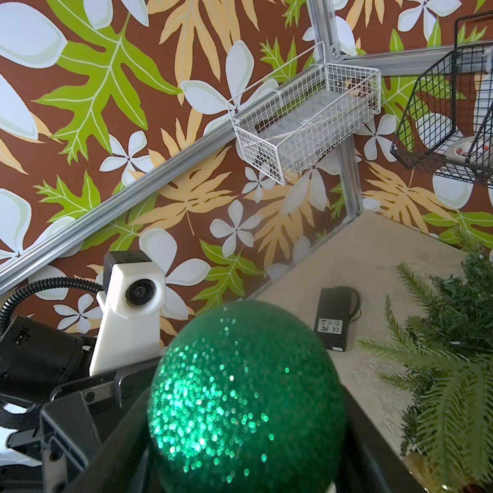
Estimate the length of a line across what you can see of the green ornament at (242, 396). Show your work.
Real span: about 4.9 cm
Endpoints: (151, 396), (342, 396)
Span in pixels = 342 - 151 = 191 px
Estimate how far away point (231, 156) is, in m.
0.638
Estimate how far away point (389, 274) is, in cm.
66.0
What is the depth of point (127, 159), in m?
0.534
